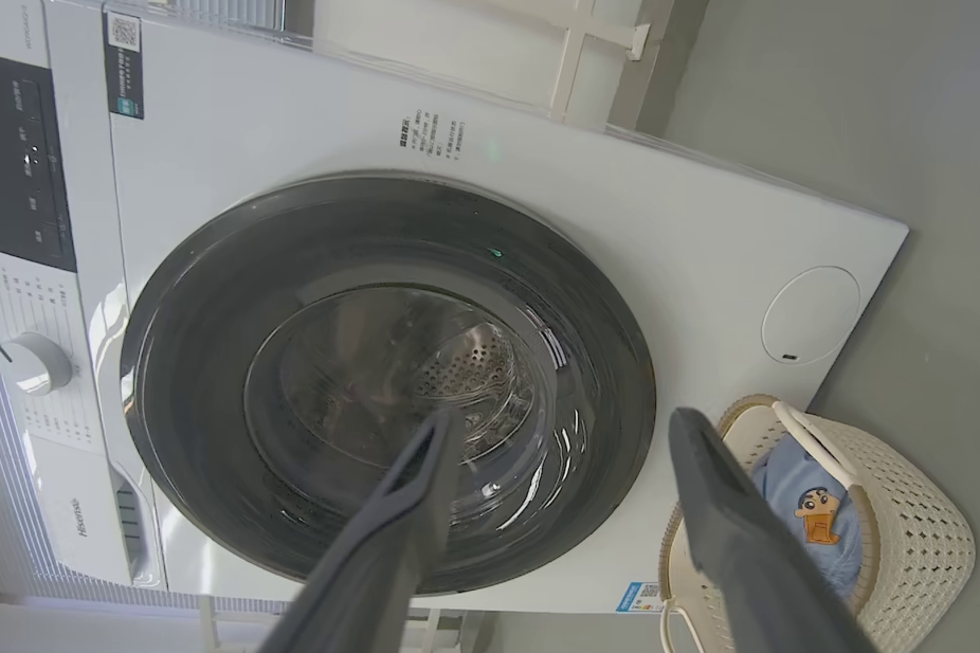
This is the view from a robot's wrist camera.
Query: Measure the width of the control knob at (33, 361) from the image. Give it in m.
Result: 0.054 meters
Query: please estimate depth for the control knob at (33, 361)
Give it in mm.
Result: 419 millimeters
